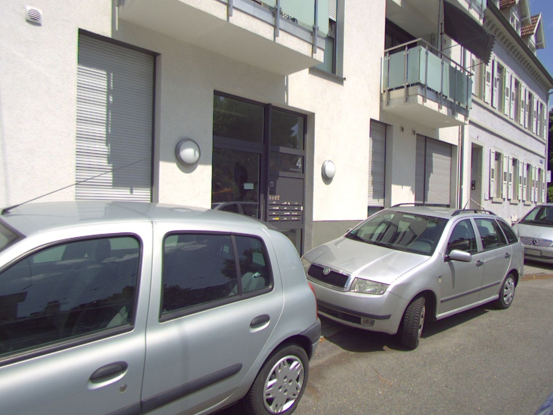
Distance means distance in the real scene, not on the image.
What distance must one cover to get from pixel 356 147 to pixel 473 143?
26.3 feet

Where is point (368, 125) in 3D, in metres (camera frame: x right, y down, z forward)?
(2.19, -1.88, 8.68)

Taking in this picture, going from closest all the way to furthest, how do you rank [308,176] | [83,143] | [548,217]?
1. [83,143]
2. [308,176]
3. [548,217]

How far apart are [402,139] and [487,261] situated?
5.52 m

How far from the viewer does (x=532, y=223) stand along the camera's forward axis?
996 cm

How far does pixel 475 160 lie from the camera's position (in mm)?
14377

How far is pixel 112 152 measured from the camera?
16.4ft

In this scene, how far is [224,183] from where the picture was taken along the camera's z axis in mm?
10963

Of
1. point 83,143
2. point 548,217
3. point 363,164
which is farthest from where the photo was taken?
point 548,217

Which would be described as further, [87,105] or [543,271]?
[543,271]

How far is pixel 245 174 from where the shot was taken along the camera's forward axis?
8.87 m

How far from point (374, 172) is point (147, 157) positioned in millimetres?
5877

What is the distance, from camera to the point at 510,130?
16.3 meters

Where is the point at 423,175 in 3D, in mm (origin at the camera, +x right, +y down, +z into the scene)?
(4426, -938, 11011)

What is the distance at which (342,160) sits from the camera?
26.5ft

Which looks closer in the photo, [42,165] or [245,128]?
[42,165]

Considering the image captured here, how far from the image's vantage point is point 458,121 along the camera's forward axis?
34.7 feet

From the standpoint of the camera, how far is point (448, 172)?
40.0 feet

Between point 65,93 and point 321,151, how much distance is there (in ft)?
15.5

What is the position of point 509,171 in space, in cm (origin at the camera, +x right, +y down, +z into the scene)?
(1020, -152, 1604)

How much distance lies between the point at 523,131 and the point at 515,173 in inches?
80.3

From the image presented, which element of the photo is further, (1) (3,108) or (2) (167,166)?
(2) (167,166)

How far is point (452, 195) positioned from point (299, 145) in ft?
23.7
